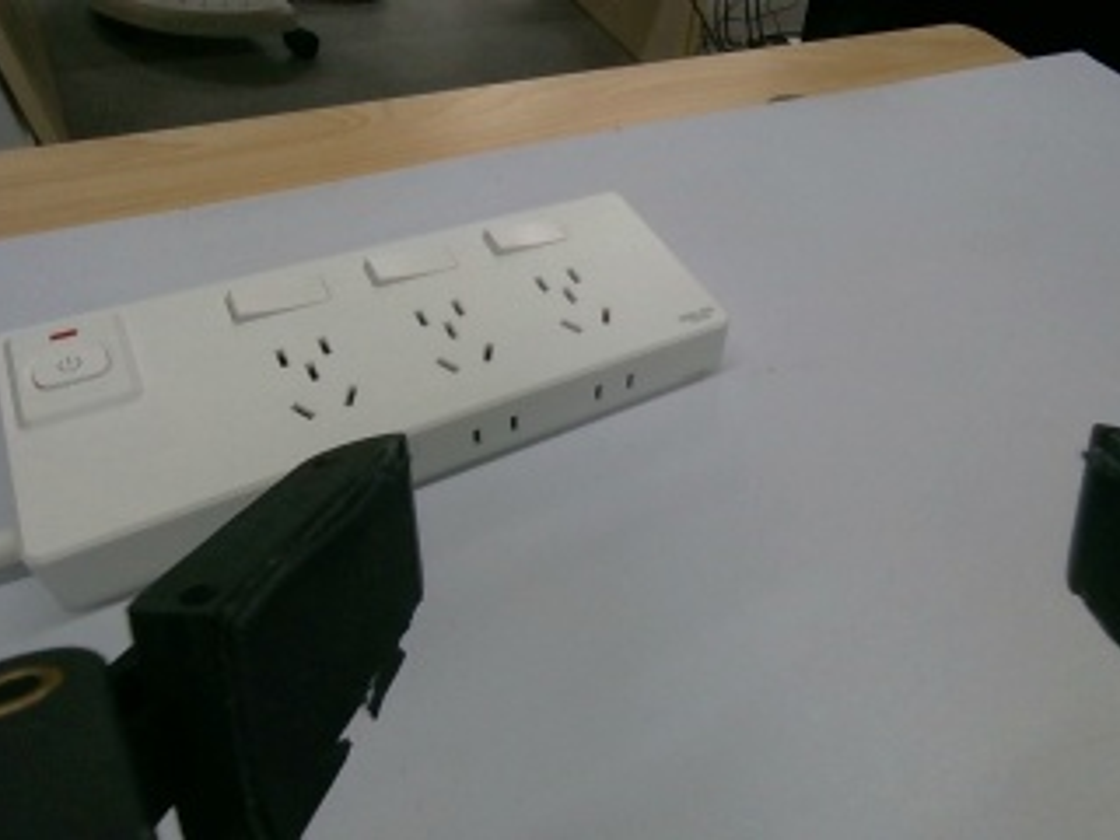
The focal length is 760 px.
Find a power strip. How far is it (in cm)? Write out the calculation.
Position in the image: (358, 369)
Endpoints: (11, 477), (724, 312)
Span in the image = sqrt((724 - 11)^2 + (477 - 312)^2) = 732 px
Actual span ≈ 21.3 cm
Distance = focal length * actual span / span in the image = 760 * 21.3 / 732 = 22.1 cm
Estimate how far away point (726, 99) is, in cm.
48.1
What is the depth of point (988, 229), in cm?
38.9
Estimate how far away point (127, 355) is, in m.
0.222
